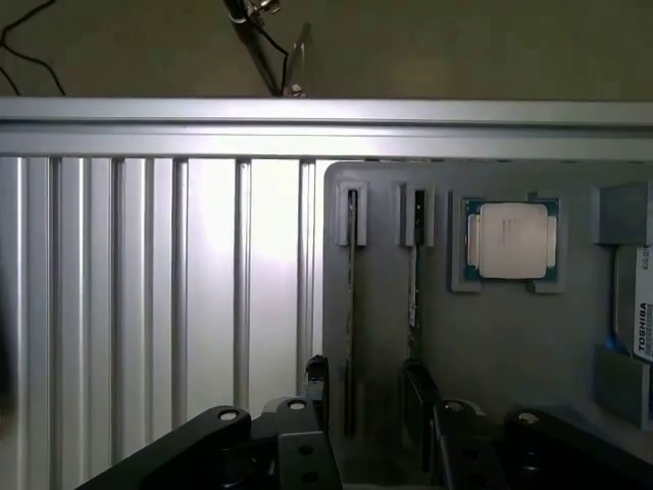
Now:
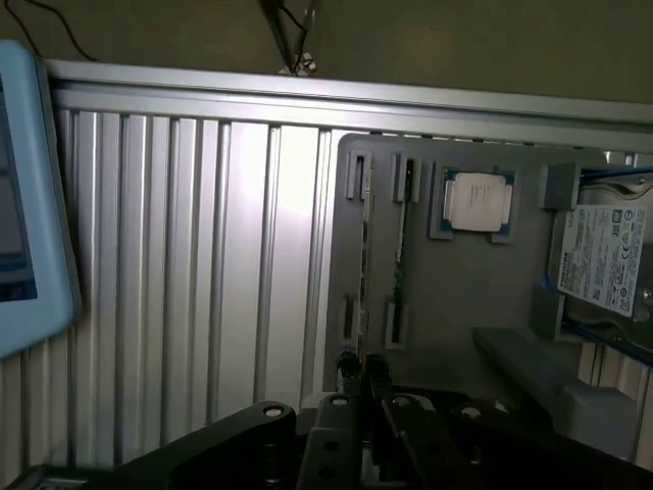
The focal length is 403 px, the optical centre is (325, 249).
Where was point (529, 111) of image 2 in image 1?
[565, 121]
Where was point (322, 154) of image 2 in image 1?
[306, 192]
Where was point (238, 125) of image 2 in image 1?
[197, 162]
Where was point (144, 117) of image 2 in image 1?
[80, 160]
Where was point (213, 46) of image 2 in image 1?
[202, 86]
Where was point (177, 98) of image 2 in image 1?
[119, 134]
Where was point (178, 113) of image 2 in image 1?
[120, 153]
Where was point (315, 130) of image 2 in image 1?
[295, 162]
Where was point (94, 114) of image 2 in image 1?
[18, 159]
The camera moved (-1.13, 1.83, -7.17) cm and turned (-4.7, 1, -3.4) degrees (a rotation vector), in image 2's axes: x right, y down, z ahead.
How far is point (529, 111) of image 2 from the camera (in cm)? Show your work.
In image 1: (565, 121)
Lens distortion: small
Corrected for the turn = (565, 121) rotated by (4.7, -1, 3.4) degrees = (570, 100)
Disparity in x = 570 − 529 = 41 px
Pixels from centre = 570 − 325 = 245 px
Depth = (focal length × move right − pixels from centre × move ahead) / disparity = (403 × (-1.13) − 245 × (-7.17)) / 41 = (-455.39 − (-1756.65)) / 41 = 1301.26 / 41 = 31.7 cm
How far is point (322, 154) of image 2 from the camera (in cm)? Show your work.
In image 1: (306, 192)
Lens distortion: small
Corrected for the turn = (306, 192) rotated by (4.7, -1, 3.4) degrees = (303, 156)
Disparity in x = 303 − 322 = -19 px
Pixels from centre = 303 − 325 = -22 px
Depth = (focal length × move right − pixels from centre × move ahead) / disparity = (403 × (-1.13) − (-22) × (-7.17)) / (-19) = (-455.39 − 157.74) / (-19) = -613.13 / (-19) = 32.3 cm
